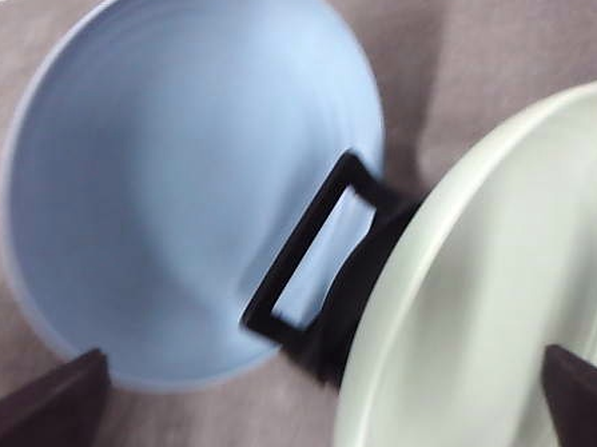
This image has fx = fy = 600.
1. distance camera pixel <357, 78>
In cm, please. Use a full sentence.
The estimated depth of pixel <357, 78> from the camera is 31.2 centimeters.
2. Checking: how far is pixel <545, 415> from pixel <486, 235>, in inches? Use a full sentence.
The estimated distance from pixel <486, 235> to pixel <545, 415> is 4.1 inches.
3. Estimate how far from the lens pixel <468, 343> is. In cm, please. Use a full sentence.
Measured from the camera, pixel <468, 343> is 21.7 centimeters away.
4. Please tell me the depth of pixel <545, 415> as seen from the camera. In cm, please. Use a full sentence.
The distance between the lens and pixel <545, 415> is 10.4 centimeters.
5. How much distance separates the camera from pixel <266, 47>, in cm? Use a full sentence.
Seen from the camera, pixel <266, 47> lies at a depth of 29.0 centimeters.
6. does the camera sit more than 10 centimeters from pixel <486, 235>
Yes
